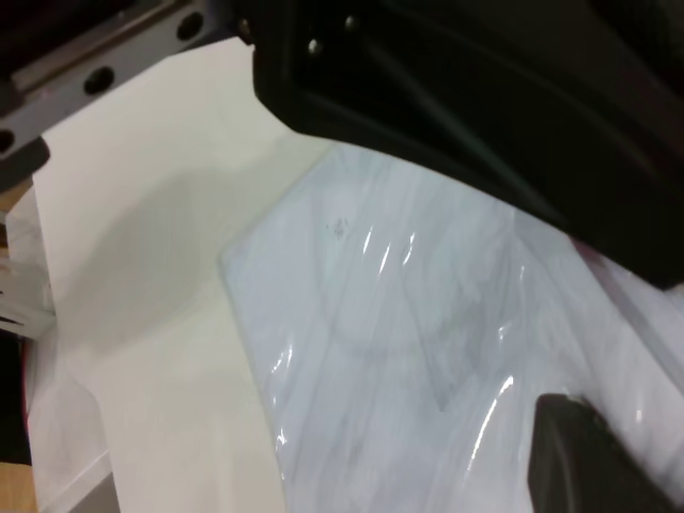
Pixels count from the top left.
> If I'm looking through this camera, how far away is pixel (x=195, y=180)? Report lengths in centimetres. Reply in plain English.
Looking through the camera, pixel (x=195, y=180) is about 44.4 centimetres away.
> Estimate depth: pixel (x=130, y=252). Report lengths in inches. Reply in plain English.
Pixel (x=130, y=252) is at a depth of 18.1 inches.
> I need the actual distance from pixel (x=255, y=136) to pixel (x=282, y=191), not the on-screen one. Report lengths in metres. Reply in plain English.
The distance separating pixel (x=255, y=136) and pixel (x=282, y=191) is roughly 0.057 metres.
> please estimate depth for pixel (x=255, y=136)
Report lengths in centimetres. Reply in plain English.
Pixel (x=255, y=136) has a depth from the camera of 42.0 centimetres.
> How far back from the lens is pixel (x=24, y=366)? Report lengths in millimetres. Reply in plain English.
The distance between the lens and pixel (x=24, y=366) is 1110 millimetres.
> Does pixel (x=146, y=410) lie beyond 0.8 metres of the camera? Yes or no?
No.
